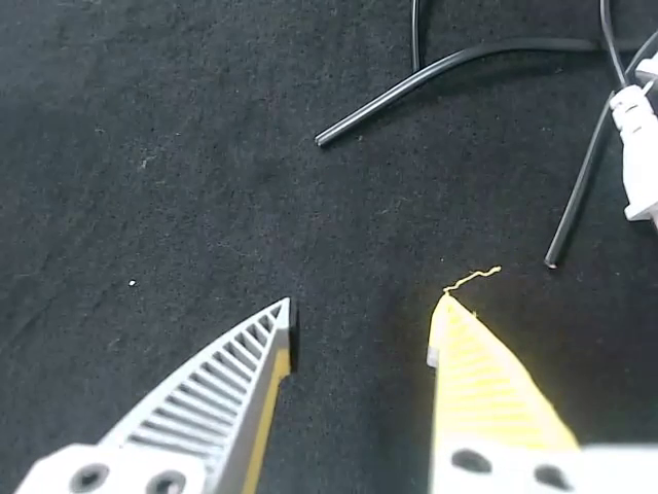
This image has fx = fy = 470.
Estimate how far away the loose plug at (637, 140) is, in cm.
14.5
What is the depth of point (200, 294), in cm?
16.9
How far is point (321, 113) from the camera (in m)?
0.18
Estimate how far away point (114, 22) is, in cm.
21.6
